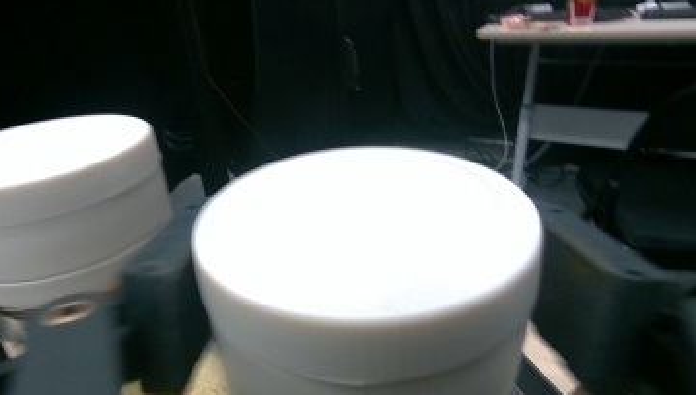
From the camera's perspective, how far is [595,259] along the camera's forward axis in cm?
7.3

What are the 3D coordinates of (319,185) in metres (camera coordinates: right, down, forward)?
(-0.006, -0.002, 0.087)

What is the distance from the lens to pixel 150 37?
122.8 centimetres

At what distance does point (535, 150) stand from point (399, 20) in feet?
2.94

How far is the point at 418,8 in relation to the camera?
1953 millimetres

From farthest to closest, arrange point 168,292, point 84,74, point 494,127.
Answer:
point 494,127 > point 84,74 > point 168,292

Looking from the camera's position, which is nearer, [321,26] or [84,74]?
[84,74]

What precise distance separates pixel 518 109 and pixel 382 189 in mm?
2108

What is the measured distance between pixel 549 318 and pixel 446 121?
2.15 m

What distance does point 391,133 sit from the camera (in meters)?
2.26

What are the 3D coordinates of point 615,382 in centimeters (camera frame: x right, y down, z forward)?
(4.5, 3.1, 7.3)

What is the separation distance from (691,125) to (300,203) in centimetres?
83.5

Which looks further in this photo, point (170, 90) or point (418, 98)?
point (418, 98)

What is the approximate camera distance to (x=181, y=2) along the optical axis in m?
1.14

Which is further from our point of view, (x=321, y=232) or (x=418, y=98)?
(x=418, y=98)

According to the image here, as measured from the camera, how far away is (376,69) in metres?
1.95

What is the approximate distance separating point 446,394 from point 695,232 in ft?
3.48

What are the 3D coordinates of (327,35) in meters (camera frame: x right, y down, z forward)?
(-0.075, -0.584, 1.524)

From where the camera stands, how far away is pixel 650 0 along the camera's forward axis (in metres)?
1.60

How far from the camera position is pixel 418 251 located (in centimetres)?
6.7

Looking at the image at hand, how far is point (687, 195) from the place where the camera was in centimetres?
99.3

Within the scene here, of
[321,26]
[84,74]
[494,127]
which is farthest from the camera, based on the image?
[494,127]

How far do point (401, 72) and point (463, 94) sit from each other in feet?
1.05
